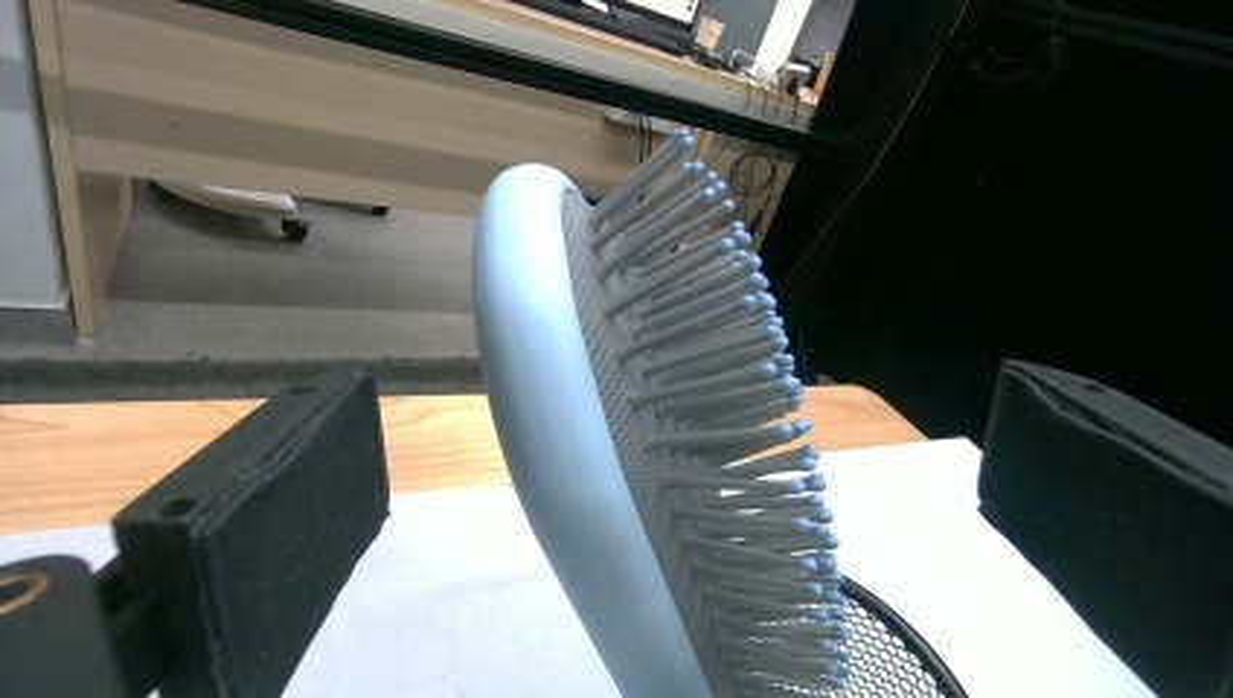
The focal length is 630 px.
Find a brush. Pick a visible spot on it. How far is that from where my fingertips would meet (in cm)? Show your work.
Where the fingertips would meet: pixel (671, 391), depth: about 11.4 cm
Brush: pixel (644, 385), depth: about 7.6 cm
Ahead = object depth - fingertip depth = 7.6 - 11.4 = -3.8 cm
Right of the fingertips: about -0.6 cm
Down from the fingertips: about -0.3 cm
Total distance = sqrt(ahead^2 + right^2 + down^2) = sqrt((-3.8)^2 + (-0.6)^2 + (-0.3)^2) = 3.9 cm
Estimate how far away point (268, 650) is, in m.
0.065
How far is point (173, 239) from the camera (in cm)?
149.6
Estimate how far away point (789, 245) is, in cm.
137.5
